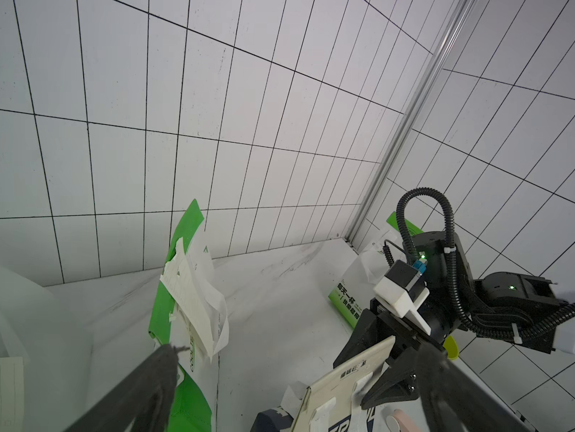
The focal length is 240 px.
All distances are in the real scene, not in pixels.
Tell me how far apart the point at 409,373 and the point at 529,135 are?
633 millimetres

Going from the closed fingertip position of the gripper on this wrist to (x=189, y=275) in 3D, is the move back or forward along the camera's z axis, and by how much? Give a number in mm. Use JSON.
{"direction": "forward", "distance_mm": 208}

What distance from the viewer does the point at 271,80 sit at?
1.618 ft

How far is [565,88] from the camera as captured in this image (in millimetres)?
514

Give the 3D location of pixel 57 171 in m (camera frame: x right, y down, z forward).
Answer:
(-0.370, -0.066, 0.393)

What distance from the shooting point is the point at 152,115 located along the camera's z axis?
42.1 cm

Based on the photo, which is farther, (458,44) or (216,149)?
(458,44)

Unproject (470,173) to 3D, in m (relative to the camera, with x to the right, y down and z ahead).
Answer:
(0.502, -0.110, 0.661)

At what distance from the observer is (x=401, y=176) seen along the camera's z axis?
818mm

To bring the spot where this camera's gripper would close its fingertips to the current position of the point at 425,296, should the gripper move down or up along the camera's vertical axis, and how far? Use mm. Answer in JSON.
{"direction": "down", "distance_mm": 28}

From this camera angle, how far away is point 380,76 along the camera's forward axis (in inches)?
25.04

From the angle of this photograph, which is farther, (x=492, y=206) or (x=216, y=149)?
(x=492, y=206)

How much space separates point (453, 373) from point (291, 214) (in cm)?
67.5

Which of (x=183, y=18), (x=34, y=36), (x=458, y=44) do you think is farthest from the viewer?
(x=458, y=44)

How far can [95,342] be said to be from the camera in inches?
15.82

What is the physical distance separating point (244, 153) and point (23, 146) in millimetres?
350

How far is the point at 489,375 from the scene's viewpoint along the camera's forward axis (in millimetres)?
645

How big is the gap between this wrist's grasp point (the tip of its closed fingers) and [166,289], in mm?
178

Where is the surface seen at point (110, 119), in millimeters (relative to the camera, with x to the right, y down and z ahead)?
(-284, -145, 394)

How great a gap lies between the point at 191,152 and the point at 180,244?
0.264 meters

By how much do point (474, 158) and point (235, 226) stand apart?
67.0cm

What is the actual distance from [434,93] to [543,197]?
380mm

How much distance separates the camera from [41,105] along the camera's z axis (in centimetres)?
34.5

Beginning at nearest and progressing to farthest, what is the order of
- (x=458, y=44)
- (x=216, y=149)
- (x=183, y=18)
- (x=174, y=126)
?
(x=183, y=18), (x=174, y=126), (x=216, y=149), (x=458, y=44)

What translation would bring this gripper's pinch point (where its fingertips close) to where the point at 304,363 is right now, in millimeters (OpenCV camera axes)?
(34, 228, 395)

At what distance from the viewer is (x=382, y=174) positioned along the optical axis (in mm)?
860
